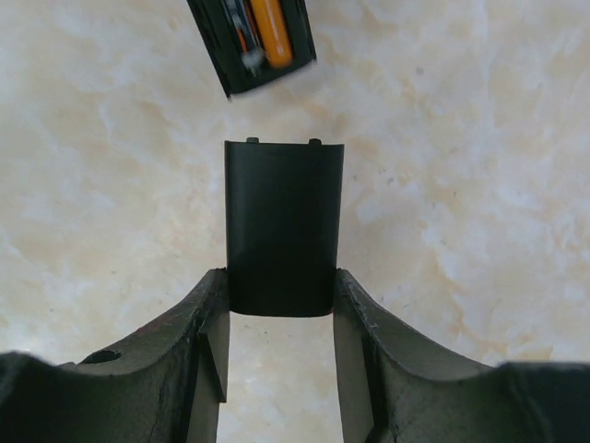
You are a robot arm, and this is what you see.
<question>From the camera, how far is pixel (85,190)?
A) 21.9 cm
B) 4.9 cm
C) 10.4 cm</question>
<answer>A) 21.9 cm</answer>
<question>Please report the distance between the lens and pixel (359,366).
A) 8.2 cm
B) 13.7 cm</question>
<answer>A) 8.2 cm</answer>
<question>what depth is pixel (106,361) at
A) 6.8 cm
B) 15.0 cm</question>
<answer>A) 6.8 cm</answer>
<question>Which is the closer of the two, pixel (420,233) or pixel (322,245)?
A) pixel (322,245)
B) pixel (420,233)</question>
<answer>A) pixel (322,245)</answer>
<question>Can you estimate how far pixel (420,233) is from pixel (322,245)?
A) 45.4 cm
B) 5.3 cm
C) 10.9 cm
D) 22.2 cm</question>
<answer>C) 10.9 cm</answer>
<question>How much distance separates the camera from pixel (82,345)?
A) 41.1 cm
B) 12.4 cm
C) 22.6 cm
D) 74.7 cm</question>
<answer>C) 22.6 cm</answer>
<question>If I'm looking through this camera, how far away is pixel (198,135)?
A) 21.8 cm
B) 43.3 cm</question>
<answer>A) 21.8 cm</answer>
